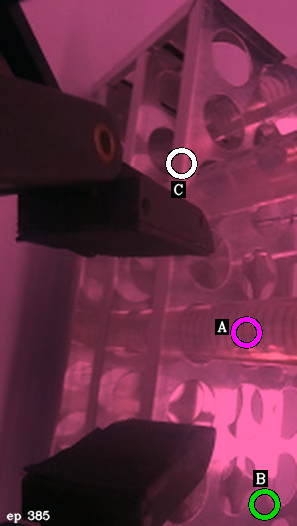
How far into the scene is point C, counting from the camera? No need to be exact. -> 14 cm.
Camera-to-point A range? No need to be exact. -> 11 cm.
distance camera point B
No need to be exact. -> 14 cm.
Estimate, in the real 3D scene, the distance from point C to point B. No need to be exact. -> 12 cm.
